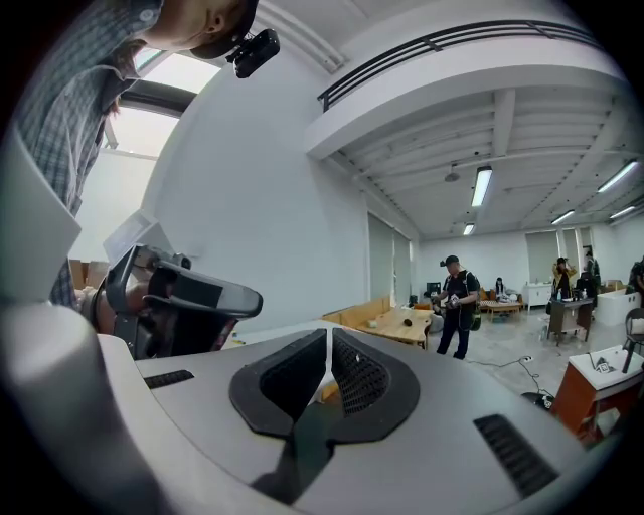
At what distance from the camera does the spot at pixel (394, 153) appear? 161 cm or so.
how about the spot at pixel (368, 215), is it farther than 700 cm from the camera
Answer yes or no. No.
Farther one, the spot at pixel (434, 211) or the spot at pixel (427, 324)? The spot at pixel (434, 211) is further away.
Between the spot at pixel (189, 247) and the spot at pixel (392, 251), what's closest to the camera? The spot at pixel (189, 247) sits closer.
What's the depth of the spot at pixel (457, 193) in this frame? That's 221 cm.
How far from the spot at pixel (189, 247) is the spot at pixel (457, 193)? approx 371 cm
If you measured straight from the spot at pixel (368, 215) to the spot at pixel (434, 211) with a ruler, what would you get? My estimate is 180 cm.
